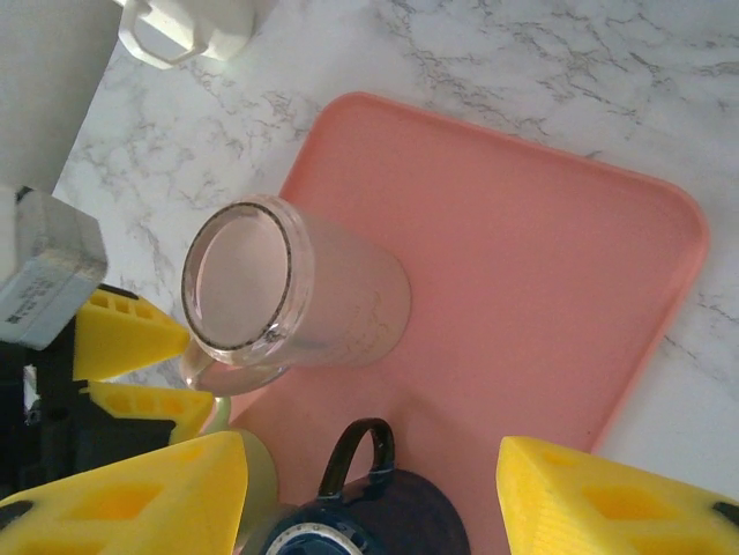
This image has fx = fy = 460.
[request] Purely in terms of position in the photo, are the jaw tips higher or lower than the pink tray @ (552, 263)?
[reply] lower
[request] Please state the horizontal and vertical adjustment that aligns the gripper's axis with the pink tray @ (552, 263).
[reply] right: 10.2 centimetres, down: 2.7 centimetres
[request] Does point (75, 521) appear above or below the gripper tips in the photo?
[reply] below
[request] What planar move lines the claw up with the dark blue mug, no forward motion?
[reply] right: 0.9 centimetres, down: 12.7 centimetres
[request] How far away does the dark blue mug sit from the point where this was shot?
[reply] roughly 22.6 centimetres
